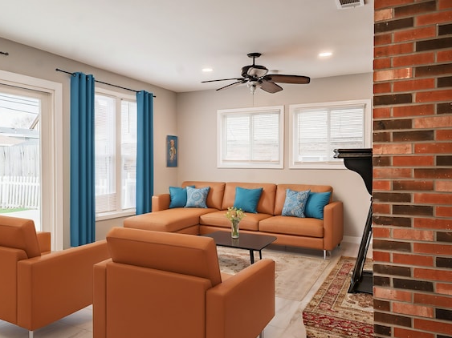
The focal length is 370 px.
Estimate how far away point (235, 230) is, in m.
4.344
